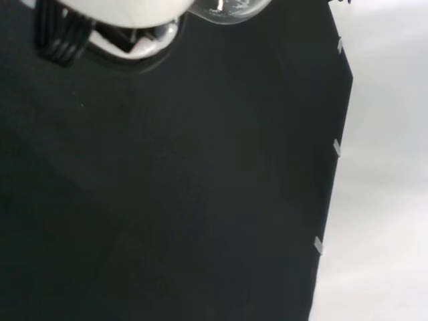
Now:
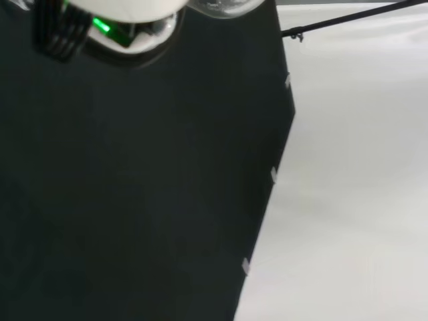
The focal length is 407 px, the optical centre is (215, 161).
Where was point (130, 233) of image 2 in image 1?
[192, 221]
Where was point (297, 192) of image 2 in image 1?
[364, 163]
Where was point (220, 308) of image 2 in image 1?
[296, 289]
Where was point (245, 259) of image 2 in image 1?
[317, 237]
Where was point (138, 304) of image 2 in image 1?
[210, 291]
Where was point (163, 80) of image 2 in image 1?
[205, 63]
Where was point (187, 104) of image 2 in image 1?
[233, 85]
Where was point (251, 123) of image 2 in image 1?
[305, 96]
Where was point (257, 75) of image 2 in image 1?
[306, 45]
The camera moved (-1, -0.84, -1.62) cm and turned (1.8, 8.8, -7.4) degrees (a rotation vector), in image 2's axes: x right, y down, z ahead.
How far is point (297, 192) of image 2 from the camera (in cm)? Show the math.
Same point in image 1: (364, 163)
Lens distortion: small
Without the rotation = (364, 163) rotated by (-1.8, -8.8, 7.4) degrees = (294, 190)
Parallax in x = 294 - 297 = -3 px, too small to triangulate
Depth by eye ~ 95.8 cm
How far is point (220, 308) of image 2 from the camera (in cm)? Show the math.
Same point in image 1: (296, 289)
Lens distortion: small
Without the rotation = (296, 289) rotated by (-1.8, -8.8, 7.4) degrees = (215, 306)
Parallax in x = 215 - 220 = -5 px, too small to triangulate
Depth by eye ~ 74.2 cm
